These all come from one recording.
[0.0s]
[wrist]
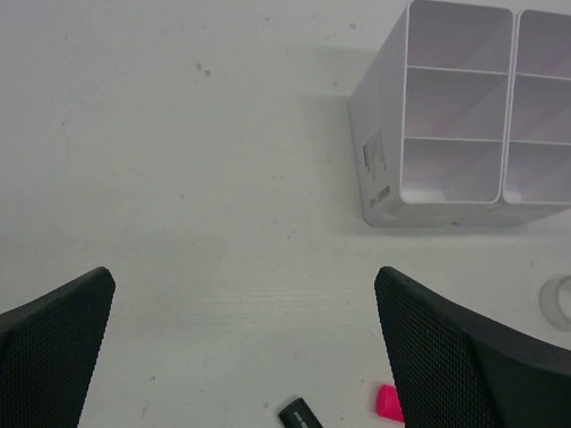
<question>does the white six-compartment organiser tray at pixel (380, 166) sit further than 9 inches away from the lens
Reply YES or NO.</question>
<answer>YES</answer>
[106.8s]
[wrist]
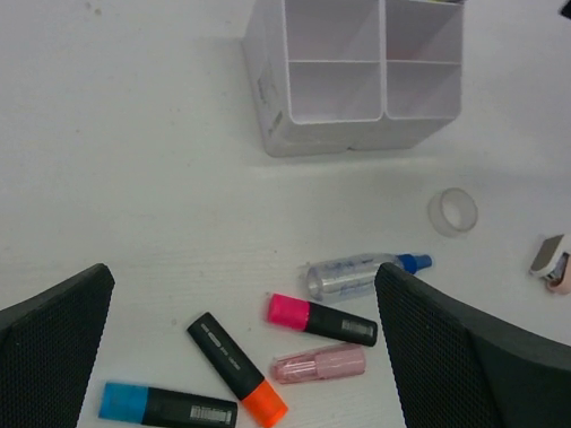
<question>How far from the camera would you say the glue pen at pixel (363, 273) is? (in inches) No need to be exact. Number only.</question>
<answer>16</answer>
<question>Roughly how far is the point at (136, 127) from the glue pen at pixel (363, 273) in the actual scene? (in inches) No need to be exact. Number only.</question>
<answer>10</answer>
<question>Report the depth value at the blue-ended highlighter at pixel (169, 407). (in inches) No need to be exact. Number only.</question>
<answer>13</answer>
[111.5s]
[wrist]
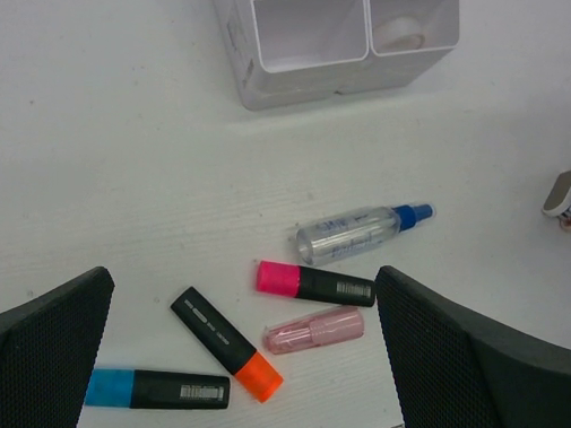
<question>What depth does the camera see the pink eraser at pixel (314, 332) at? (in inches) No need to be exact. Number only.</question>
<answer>14</answer>
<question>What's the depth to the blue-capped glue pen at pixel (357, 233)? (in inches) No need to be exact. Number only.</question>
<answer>15</answer>
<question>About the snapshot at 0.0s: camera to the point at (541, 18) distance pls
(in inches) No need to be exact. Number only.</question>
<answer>15</answer>
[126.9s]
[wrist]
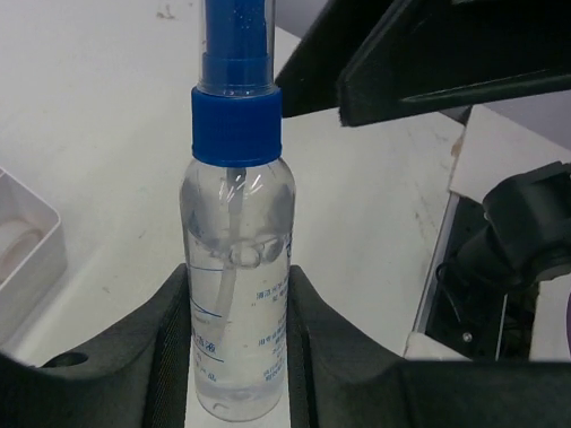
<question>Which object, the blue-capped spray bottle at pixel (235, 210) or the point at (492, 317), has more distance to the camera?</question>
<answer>point at (492, 317)</answer>
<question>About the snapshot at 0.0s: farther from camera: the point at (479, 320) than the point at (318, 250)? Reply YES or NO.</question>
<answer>NO</answer>
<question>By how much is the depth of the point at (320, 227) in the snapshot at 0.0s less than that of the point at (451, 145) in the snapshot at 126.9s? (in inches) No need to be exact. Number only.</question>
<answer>8</answer>
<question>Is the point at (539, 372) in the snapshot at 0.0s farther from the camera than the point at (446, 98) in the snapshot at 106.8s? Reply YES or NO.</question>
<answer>NO</answer>
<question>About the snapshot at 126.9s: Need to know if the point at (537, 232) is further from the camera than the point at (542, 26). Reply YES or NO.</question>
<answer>YES</answer>
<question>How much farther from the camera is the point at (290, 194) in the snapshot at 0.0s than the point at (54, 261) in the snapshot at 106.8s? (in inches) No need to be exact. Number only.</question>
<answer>3</answer>
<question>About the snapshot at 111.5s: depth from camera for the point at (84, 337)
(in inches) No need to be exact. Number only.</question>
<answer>5</answer>
